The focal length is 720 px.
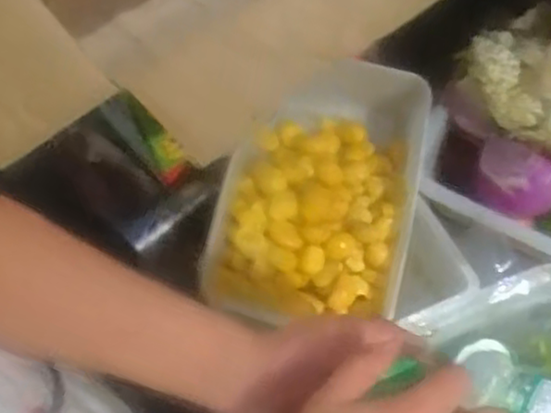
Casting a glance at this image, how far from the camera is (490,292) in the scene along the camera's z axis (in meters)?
0.635

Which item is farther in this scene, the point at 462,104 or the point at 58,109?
the point at 462,104

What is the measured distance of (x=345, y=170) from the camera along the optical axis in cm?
70.3

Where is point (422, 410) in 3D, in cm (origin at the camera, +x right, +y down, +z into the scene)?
(8.0, 11.1, 38.4)

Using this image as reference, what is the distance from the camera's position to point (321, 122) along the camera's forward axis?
2.482 ft

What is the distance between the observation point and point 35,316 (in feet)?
1.547

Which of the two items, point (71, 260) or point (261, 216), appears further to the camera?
point (261, 216)

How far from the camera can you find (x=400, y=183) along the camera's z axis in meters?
0.692

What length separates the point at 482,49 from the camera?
0.672m

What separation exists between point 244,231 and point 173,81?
0.513 feet

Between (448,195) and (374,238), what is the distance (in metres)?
0.118

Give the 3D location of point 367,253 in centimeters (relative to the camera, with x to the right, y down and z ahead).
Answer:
(8.4, 4.3, 65.4)

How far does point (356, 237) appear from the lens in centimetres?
65.8

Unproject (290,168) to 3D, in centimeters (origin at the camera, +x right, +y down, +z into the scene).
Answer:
(1.4, -3.7, 68.6)

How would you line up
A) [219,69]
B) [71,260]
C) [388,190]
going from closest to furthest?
[71,260]
[219,69]
[388,190]

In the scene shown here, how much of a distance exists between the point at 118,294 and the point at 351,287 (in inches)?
9.50

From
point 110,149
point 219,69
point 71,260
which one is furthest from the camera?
point 110,149

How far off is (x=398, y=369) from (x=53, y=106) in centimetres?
39.2

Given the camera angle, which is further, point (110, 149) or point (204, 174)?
point (110, 149)

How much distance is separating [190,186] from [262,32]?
0.591 ft

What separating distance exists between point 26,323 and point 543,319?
0.442m

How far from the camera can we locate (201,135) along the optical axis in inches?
22.90

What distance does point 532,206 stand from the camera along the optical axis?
2.237ft
